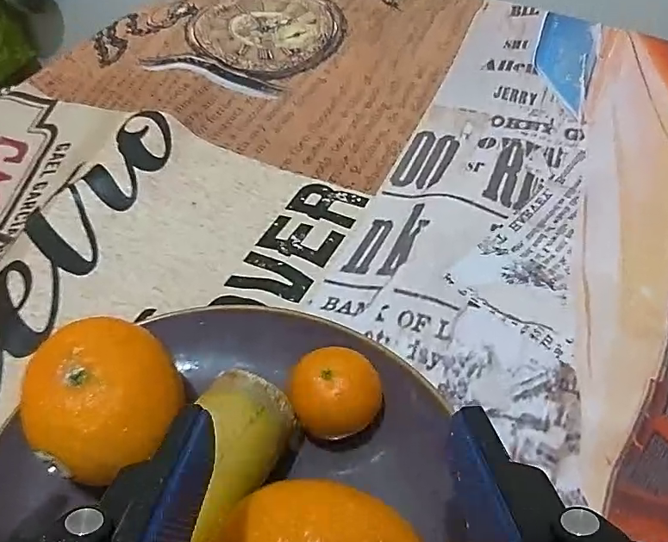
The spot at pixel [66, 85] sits 39 cm from the camera.
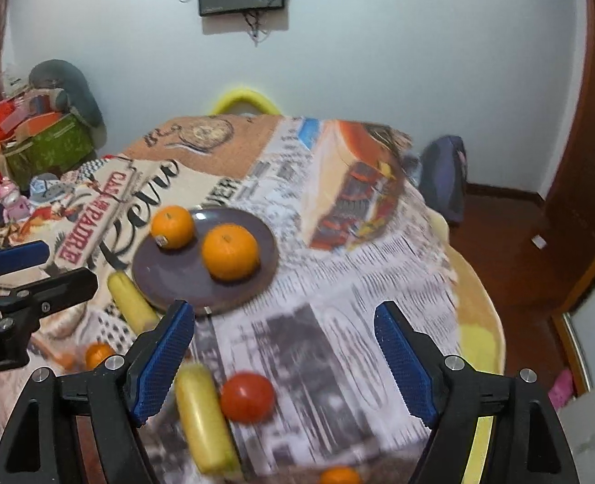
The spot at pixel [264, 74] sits 118 cm from the camera.
